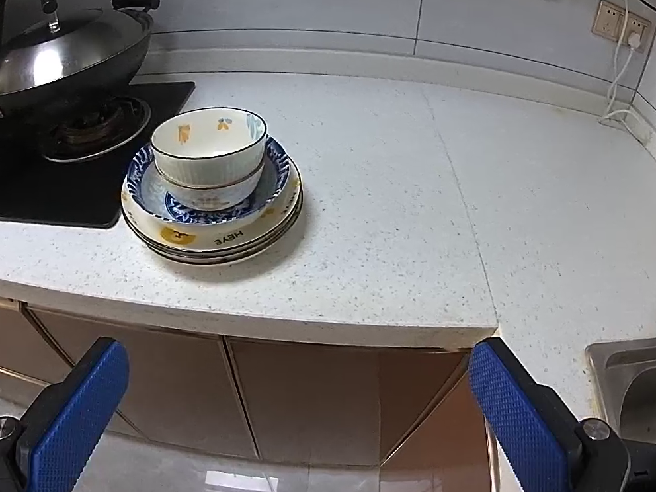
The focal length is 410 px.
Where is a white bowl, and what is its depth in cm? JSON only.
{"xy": [212, 199], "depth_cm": 36.2}
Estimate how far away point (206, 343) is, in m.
0.44
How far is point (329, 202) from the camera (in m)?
0.48
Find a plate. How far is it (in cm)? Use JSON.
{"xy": [219, 241], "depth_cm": 35.3}
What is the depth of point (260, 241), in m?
0.37
